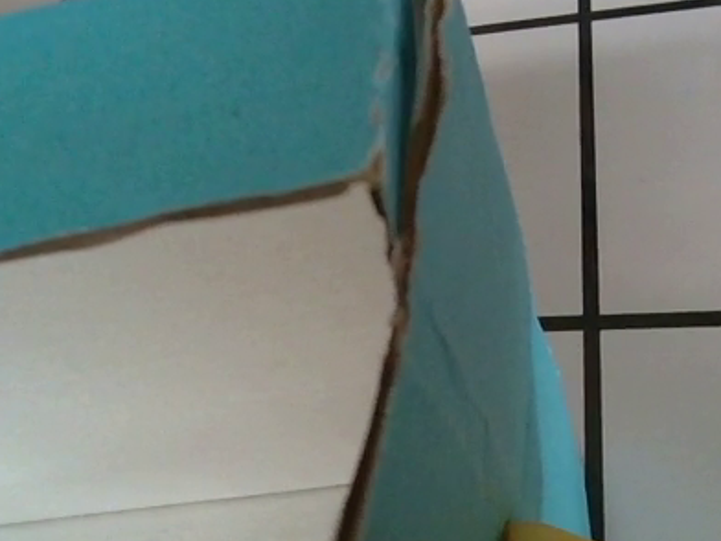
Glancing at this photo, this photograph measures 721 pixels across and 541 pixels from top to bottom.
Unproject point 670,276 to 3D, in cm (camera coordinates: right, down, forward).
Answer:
(7.4, 0.1, 16.6)

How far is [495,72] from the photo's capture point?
8.42 inches

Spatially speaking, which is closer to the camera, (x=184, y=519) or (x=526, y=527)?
(x=526, y=527)

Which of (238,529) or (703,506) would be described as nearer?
(703,506)

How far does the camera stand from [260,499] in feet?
0.57

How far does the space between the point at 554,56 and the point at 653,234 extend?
0.07 m

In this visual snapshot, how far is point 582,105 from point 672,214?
43 mm

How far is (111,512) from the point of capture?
186mm

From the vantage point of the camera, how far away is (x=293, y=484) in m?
0.17

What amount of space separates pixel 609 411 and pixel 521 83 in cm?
10.1

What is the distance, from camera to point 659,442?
0.489 feet

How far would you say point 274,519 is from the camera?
0.559 ft

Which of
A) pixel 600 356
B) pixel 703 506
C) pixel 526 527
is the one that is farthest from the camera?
pixel 600 356

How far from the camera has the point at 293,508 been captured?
6.69 inches

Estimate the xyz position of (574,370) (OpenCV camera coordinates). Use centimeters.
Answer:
(5.0, 2.3, 16.3)

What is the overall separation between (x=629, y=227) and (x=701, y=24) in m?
0.07

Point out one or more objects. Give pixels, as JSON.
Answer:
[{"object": "box", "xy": [135, 109]}]

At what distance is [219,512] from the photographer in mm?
176
